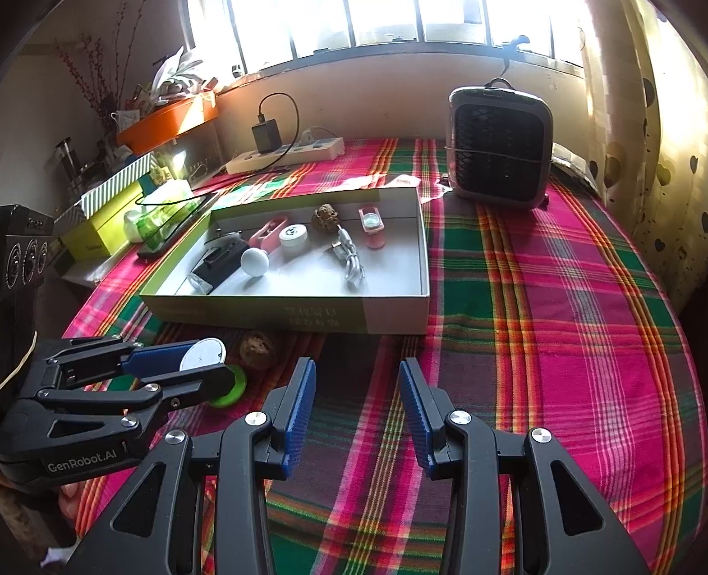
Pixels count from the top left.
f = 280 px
the box at [393, 313] observed depth: 0.161 meters
the small heater at [499, 146] depth: 0.226 meters
straight-line distance the small heater at [499, 146] to the box at [393, 313]: 0.211 meters
farther from lens, the point at [340, 165] or the point at [379, 422]: the point at [340, 165]
the walnut at [257, 349] depth value: 0.157 meters
sensor-to-point at [432, 361] distance: 0.160 meters
